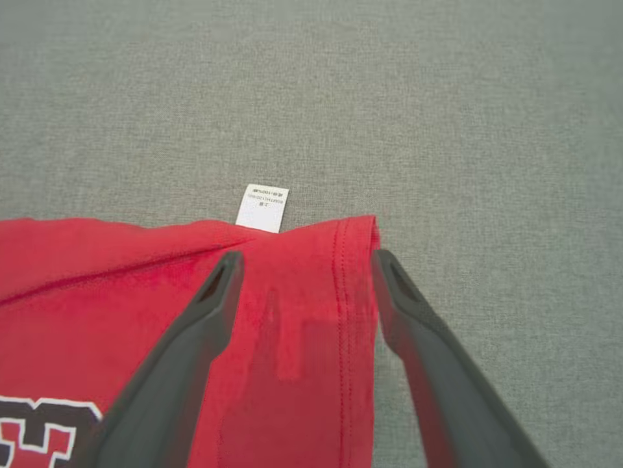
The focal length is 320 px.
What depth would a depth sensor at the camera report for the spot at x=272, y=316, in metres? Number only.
0.180
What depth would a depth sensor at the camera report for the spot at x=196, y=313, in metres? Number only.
0.079
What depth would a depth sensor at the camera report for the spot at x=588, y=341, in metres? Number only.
0.193
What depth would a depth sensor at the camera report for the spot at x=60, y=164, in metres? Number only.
0.199
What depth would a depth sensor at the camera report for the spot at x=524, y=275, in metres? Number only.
0.199
